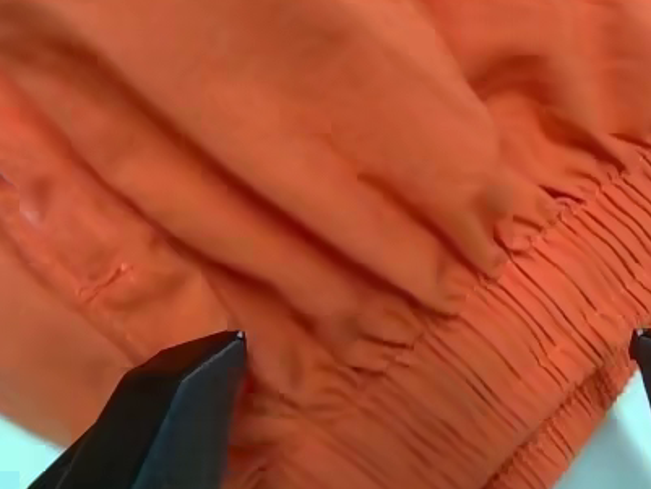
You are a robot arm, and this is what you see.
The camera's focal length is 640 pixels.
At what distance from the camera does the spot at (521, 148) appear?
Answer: 10.7 cm.
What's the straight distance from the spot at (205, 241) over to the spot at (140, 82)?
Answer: 2.4 cm.
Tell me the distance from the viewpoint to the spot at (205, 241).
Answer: 9.8 cm.
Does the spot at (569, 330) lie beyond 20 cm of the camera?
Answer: No.
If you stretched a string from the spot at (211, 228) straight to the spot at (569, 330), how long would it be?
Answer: 5.9 cm.
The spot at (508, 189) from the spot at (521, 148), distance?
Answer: 1.0 cm.
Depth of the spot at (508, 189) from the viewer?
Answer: 10.2 cm.
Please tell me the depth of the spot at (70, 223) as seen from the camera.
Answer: 9.9 cm.
